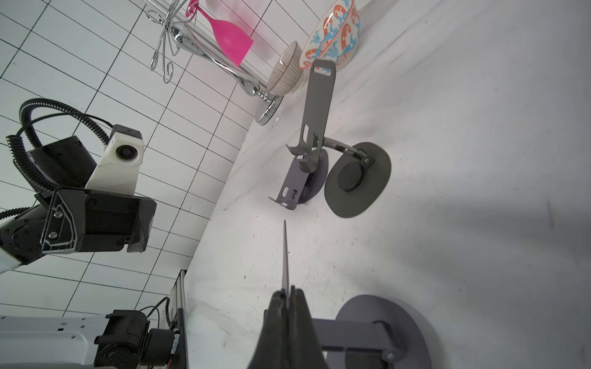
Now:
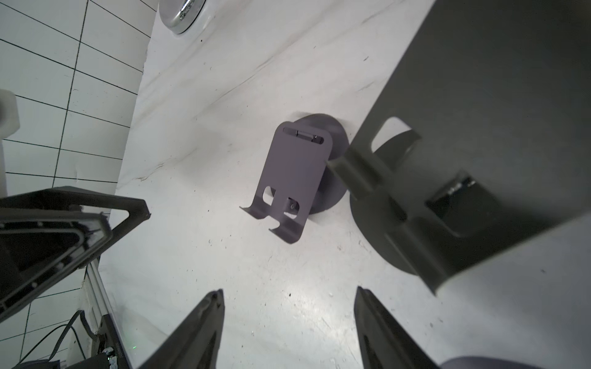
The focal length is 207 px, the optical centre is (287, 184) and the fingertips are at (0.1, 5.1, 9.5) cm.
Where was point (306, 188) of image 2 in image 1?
[300, 183]
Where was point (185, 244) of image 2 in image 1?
[240, 241]
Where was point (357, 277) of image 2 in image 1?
[322, 229]
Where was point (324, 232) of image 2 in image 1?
[310, 208]
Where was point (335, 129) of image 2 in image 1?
[323, 157]
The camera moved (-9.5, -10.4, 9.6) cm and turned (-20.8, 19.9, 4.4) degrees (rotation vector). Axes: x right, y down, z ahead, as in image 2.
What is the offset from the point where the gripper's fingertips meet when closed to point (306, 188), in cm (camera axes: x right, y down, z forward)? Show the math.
Match in image 1: (300, 183)
Lens distortion: small
Without the rotation = (300, 183) rotated by (20.8, -19.9, -4.4) degrees = (221, 104)
Shift in x = 221 − 306 = -85 px
Pixels from centre = 221 − 287 = -66 px
Depth = (focal length × move right − pixels from centre × move ahead) ÷ shift = (207 × (-9.5) − (-66) × 9.6) ÷ (-85) = (-1966.5 − (-633.6)) ÷ (-85) = -1332.9 ÷ (-85) = 15.7 cm
Right of the camera = (x − centre x) × depth ÷ focal length = (306 − 287) × 15.7 ÷ 207 = 1.4 cm
Down from the camera = (y − centre y) × depth ÷ focal length = (188 − 184) × 15.7 ÷ 207 = 0.3 cm
From the fingertips = (right, down, depth) − fingertips = (1.4, 0.3, 15.7) − (0.1, 5.1, 9.5) = (1.3, -4.8, 6.2) cm
Between the fingers? no
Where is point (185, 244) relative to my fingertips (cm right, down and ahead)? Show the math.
Match in image 1: (240, 241)
Lens distortion: small
Without the rotation = (240, 241) rotated by (20.8, -19.9, -4.4) degrees = (160, 173)
Shift in y = 173 − 244 = -71 px
Pixels from centre = 173 − 184 = -11 px
Depth = (focal length × move down − pixels from centre × move ahead) ÷ shift = (207 × (-10.4) − (-11) × 9.6) ÷ (-71) = (-2152.8 − (-105.6)) ÷ (-71) = -2047.2 ÷ (-71) = 28.8 cm
Right of the camera ≈ -14.1 cm
Down from the camera ≈ 7.8 cm
From the fingertips = (right, down, depth) − fingertips = (-14.1, 7.8, 28.8) − (0.1, 5.1, 9.5) = (-14.2, 2.7, 19.3) cm
Between the fingers? no
